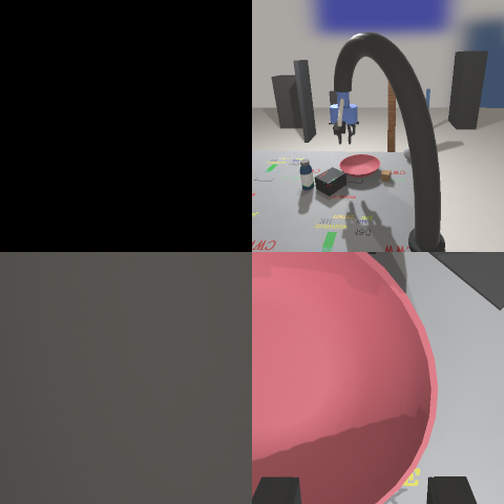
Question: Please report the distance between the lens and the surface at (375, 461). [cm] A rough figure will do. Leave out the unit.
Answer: 25

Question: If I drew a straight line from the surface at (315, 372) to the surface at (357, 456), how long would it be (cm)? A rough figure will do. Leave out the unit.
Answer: 5

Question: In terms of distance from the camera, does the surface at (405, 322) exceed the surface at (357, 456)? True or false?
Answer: false

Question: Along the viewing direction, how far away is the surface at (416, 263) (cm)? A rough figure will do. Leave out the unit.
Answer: 23

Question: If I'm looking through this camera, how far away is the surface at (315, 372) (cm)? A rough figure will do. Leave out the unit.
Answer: 24

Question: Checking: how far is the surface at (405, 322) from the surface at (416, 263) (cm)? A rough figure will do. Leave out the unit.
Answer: 4

